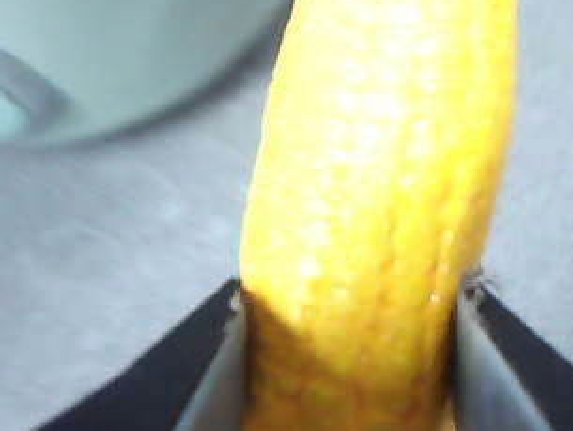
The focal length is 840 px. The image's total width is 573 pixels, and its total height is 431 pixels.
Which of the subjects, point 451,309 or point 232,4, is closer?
point 451,309

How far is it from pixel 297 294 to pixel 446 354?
2.4 cm

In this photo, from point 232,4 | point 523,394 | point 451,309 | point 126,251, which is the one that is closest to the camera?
point 523,394

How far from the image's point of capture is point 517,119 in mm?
355

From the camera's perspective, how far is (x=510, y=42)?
4.61 inches

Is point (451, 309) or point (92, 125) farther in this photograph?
point (92, 125)

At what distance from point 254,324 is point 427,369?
26mm

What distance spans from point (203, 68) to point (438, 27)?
0.25m

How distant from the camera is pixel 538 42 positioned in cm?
36.3

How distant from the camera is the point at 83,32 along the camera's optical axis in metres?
0.29

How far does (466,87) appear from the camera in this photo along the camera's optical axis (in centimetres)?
11.3

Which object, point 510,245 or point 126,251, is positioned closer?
point 510,245

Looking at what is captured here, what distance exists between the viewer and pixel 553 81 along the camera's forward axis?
1.169 ft

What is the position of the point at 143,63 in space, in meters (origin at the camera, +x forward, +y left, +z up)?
(0.324, 0.054, 0.058)

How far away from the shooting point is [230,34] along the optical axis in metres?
0.34

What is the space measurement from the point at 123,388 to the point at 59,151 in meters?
0.31

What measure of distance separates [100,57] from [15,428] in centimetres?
15.6

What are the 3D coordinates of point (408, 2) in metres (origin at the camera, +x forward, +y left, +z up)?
(0.112, -0.016, 0.029)

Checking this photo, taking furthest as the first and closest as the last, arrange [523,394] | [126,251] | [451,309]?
[126,251] → [451,309] → [523,394]

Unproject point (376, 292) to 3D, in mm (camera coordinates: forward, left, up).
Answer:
(116, -12, -11)

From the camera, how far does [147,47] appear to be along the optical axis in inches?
12.53

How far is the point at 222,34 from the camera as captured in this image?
340 millimetres

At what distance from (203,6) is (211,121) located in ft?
0.24
